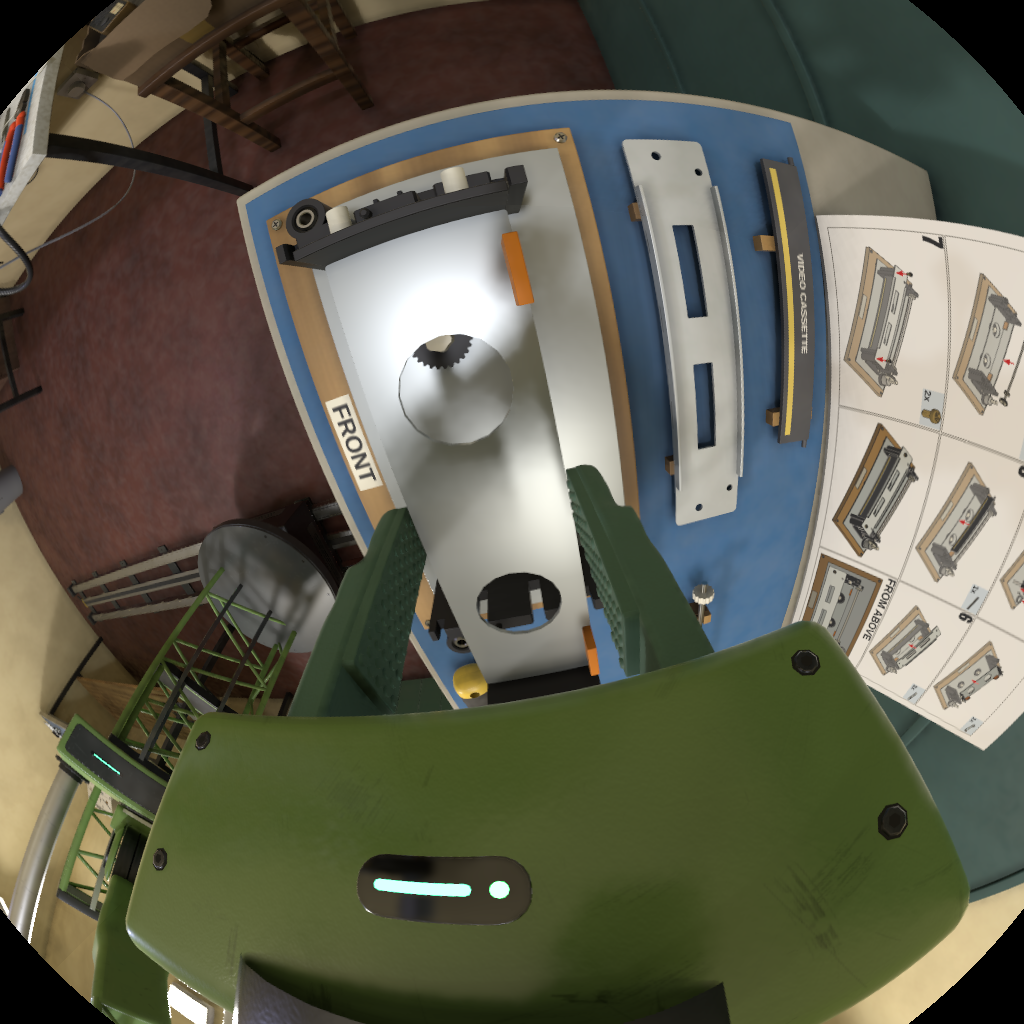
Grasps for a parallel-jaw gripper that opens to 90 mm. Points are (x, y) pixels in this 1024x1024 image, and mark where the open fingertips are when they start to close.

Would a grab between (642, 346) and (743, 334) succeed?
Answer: Yes

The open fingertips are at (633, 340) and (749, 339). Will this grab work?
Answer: Yes

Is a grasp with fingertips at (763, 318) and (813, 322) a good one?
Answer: Yes

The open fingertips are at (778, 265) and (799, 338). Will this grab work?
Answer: No

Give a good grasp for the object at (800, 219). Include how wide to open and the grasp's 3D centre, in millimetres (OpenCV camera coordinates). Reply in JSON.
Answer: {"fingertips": [[755, 327], [820, 324]], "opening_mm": 64, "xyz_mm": [187, -125, 194]}

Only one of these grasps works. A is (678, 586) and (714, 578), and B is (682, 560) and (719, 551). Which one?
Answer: A

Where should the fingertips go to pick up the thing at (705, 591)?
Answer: [[666, 592], [724, 573]]

